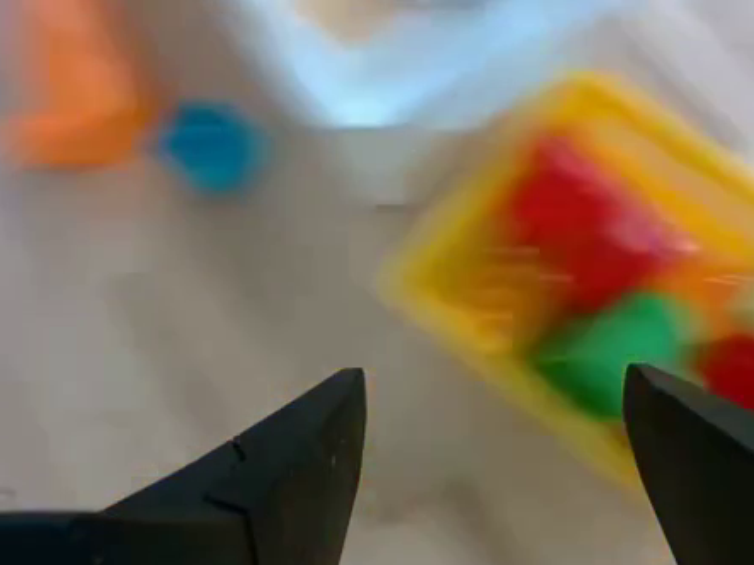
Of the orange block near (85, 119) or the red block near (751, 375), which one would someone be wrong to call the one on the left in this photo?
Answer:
the red block
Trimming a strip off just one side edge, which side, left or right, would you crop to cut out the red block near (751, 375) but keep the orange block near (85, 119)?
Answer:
right
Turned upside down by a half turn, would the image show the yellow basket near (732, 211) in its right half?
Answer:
no
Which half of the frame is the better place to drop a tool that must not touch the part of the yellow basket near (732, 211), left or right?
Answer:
left
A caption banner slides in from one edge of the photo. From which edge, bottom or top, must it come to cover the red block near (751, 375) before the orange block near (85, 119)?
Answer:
bottom
